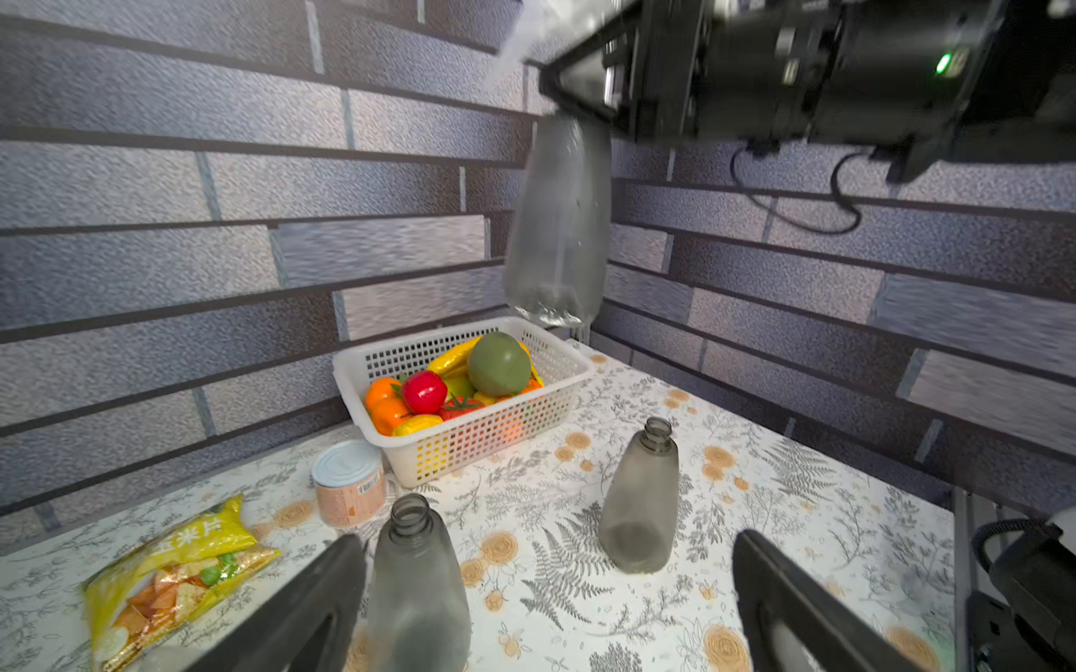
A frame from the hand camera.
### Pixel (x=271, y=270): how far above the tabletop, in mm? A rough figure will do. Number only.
232

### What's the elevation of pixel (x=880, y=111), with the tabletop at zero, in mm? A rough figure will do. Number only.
401

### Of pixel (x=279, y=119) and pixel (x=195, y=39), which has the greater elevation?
pixel (x=195, y=39)

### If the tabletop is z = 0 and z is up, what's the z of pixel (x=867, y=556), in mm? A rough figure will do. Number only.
0

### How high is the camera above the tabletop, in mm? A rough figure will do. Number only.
373

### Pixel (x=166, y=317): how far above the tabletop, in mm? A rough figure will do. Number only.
193

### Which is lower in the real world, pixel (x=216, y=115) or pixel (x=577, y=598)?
pixel (x=577, y=598)

